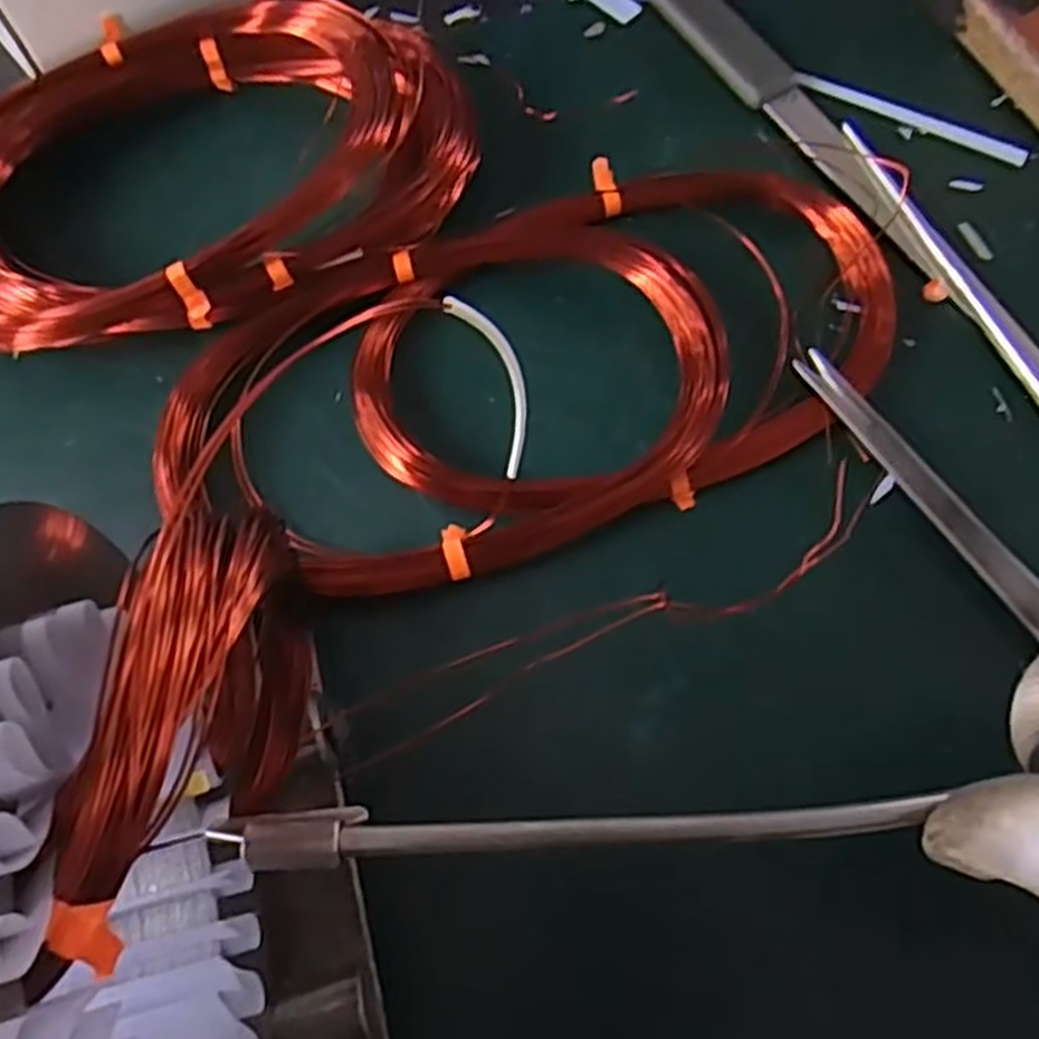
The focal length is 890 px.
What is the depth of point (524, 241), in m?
0.312
